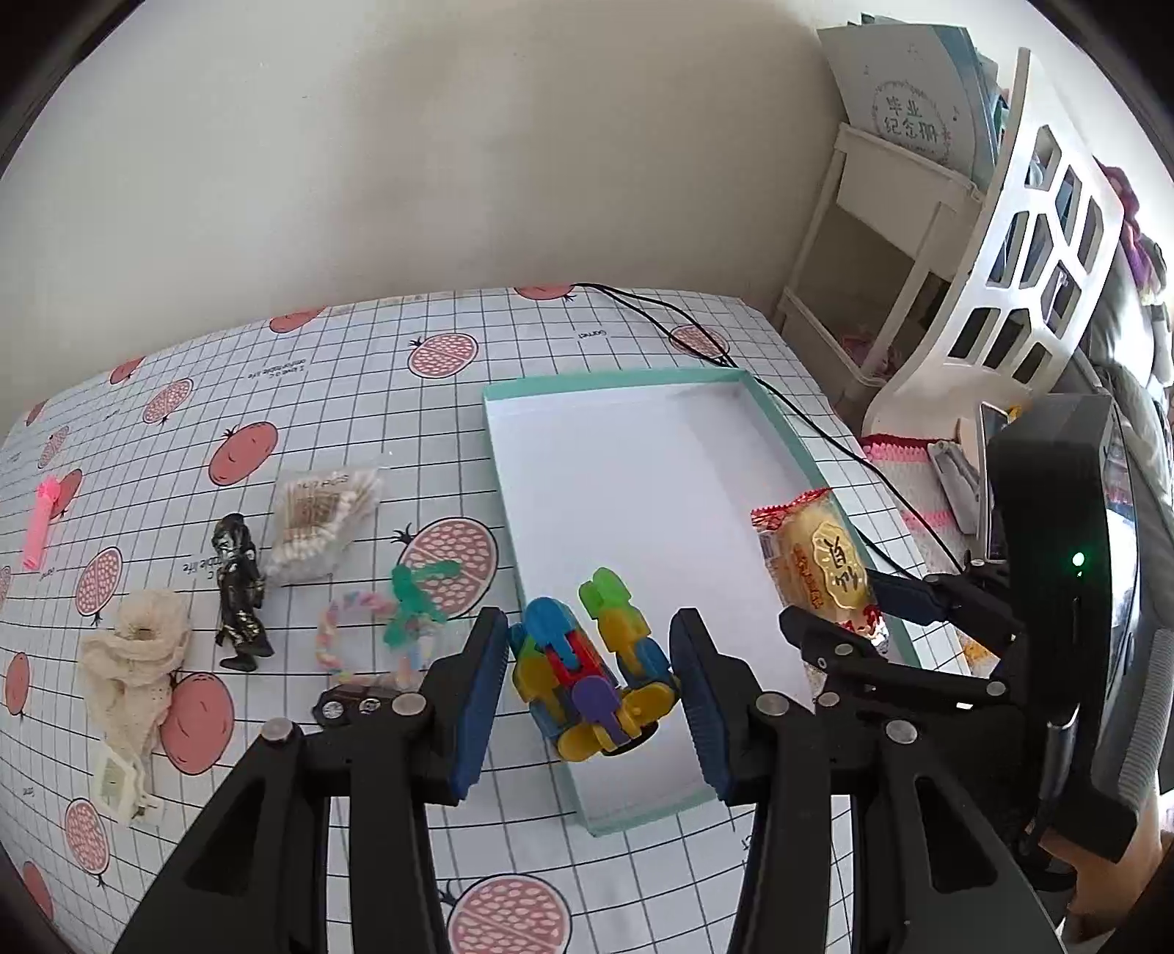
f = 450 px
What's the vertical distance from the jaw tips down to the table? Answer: ~4.7 inches
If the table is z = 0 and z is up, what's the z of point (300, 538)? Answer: ~1.3 inches
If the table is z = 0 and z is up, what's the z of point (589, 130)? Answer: ~7.2 inches
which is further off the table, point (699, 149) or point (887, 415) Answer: point (699, 149)
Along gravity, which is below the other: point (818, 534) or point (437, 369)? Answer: point (437, 369)
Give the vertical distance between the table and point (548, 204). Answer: ~3.4 inches
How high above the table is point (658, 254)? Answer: ~1.0 inches
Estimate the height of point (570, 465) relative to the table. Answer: ~0.0 inches
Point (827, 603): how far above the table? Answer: ~3.7 inches
